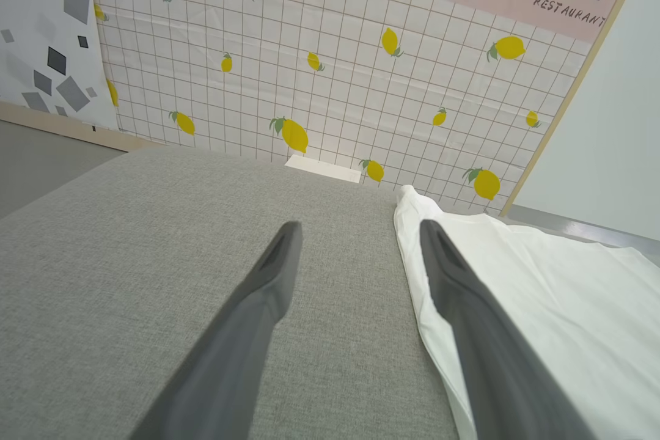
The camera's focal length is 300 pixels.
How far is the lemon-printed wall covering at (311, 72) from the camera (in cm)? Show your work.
Actual span ≈ 119.8 cm
Edge pixels: (97, 21), (546, 129)
Span in the image = √((546 − 97)² + (129 − 21)²) = 462 px
Depth = focal length × actual span ÷ span in the image = 300 × 119.8 ÷ 462 = 77.8 cm
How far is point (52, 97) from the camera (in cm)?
88.4
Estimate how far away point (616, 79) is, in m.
0.81
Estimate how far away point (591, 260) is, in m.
0.34
